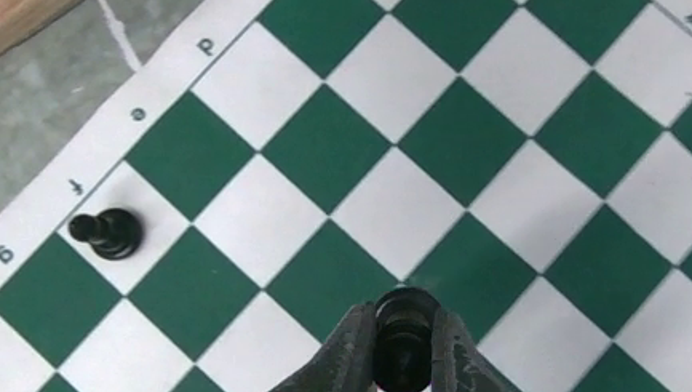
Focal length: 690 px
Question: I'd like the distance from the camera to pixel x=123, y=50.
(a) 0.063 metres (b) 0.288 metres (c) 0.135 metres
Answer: b

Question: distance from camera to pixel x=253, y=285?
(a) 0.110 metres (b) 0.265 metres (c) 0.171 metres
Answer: b

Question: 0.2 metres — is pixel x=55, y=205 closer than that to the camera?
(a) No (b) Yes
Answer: a

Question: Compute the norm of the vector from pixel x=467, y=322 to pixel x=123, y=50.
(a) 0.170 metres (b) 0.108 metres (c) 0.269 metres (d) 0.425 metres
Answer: a

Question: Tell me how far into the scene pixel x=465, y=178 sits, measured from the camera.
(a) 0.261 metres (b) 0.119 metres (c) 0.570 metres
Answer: a

